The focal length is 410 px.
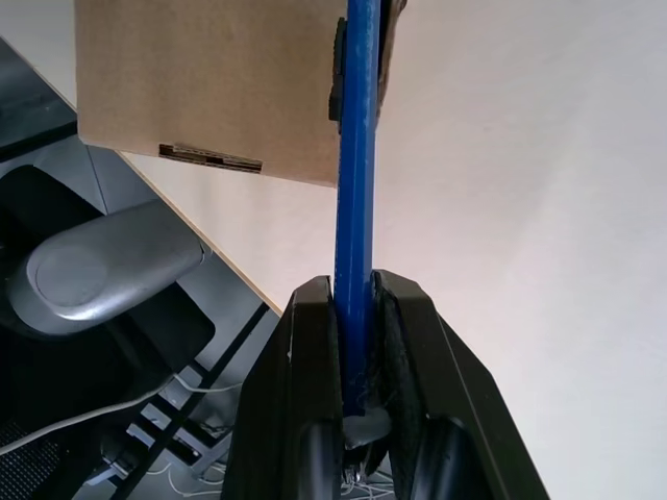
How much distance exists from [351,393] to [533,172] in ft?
0.545

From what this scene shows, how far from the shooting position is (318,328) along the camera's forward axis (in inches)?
2.82

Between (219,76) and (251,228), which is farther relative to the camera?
(251,228)

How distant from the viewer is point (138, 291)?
390 millimetres

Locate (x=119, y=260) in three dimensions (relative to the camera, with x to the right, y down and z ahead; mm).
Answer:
(-193, 11, 378)

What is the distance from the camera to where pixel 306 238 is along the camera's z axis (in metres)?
0.216

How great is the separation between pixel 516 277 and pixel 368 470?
0.163 meters

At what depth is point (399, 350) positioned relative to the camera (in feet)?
0.224

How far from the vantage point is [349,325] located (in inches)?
3.03

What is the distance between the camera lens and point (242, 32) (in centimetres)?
12.6

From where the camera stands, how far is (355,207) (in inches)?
3.23

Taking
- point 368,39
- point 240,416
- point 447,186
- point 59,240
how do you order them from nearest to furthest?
point 240,416
point 368,39
point 447,186
point 59,240

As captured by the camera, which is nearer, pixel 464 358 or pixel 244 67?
pixel 464 358

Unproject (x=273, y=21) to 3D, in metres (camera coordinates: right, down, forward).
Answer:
(-0.017, -0.070, 0.125)

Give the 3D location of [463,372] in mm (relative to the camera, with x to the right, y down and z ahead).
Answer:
(21, 20, 65)

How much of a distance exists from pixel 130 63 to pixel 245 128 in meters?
0.040

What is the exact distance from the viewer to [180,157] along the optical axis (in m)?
0.136

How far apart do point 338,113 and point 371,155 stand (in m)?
0.016

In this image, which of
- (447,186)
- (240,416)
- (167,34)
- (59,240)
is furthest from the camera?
(59,240)

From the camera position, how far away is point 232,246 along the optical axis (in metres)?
0.223

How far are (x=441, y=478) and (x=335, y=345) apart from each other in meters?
0.025

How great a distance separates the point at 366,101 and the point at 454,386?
0.189 feet

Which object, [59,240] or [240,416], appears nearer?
[240,416]
